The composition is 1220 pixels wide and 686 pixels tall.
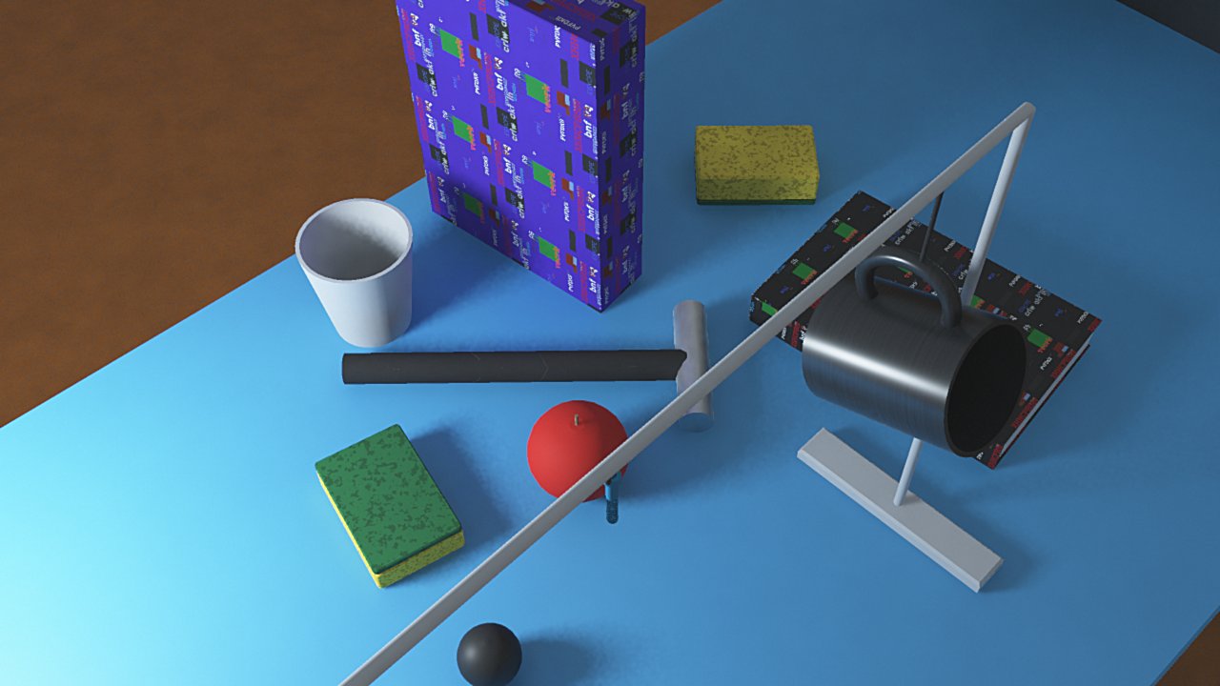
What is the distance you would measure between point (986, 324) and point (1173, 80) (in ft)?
2.360

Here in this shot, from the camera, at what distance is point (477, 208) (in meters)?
1.036

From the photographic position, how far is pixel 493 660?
2.583 feet

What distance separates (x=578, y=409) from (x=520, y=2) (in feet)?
0.925

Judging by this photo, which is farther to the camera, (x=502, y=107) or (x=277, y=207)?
(x=277, y=207)

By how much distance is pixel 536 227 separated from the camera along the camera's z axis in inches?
39.16

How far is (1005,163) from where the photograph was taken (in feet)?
2.061

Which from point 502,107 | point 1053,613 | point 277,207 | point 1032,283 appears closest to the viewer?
point 1053,613

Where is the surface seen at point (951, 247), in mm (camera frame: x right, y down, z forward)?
(280, -79, 1015)

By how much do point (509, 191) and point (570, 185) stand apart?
0.079 m

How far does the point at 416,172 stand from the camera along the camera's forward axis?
2015 millimetres

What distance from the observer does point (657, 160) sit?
1130mm

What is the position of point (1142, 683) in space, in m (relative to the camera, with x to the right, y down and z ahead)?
(0.350, 0.224, 0.814)

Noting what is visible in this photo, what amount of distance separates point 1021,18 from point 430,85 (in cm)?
64.2

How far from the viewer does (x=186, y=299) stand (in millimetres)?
1850

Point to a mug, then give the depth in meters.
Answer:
(916, 355), 0.623 meters

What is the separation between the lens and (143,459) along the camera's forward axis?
3.057 feet

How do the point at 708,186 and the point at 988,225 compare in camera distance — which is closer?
the point at 988,225

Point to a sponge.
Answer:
(390, 505)
